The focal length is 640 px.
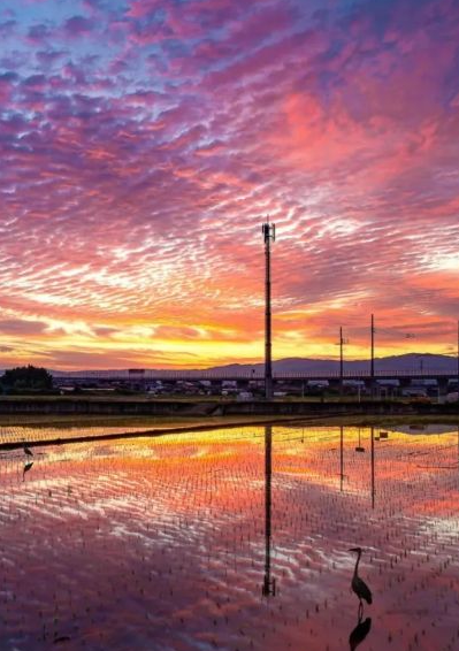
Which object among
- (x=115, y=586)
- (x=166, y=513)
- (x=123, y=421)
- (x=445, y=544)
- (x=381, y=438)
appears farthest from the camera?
(x=123, y=421)

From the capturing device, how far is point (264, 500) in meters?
15.9

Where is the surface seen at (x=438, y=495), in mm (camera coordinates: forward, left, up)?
(16962, -5823, -4798)

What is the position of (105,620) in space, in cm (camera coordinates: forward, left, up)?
(787, 159, -382)

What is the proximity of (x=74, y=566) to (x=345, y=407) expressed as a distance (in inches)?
2322

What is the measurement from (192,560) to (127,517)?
12.8 feet

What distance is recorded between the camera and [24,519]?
45.6 ft

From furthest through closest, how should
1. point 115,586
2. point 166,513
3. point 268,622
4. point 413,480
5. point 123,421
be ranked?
point 123,421 → point 413,480 → point 166,513 → point 115,586 → point 268,622

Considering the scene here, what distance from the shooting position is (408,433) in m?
41.2

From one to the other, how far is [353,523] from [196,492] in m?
5.33

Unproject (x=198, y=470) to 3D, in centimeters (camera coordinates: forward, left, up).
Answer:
(2189, 107, -522)

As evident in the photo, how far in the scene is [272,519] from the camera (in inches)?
542

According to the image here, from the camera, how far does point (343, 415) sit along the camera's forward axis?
59.9m

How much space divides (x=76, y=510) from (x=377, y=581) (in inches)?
324

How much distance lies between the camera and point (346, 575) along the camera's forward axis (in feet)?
31.6

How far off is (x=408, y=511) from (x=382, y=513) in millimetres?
762

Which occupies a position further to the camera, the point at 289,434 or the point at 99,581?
the point at 289,434

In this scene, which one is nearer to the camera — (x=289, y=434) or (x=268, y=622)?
(x=268, y=622)

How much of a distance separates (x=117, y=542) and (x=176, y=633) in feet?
15.4

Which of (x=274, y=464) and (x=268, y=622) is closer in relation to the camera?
(x=268, y=622)

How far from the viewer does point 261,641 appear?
7.09m

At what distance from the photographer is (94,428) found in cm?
4345

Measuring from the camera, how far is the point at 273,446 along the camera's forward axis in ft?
102
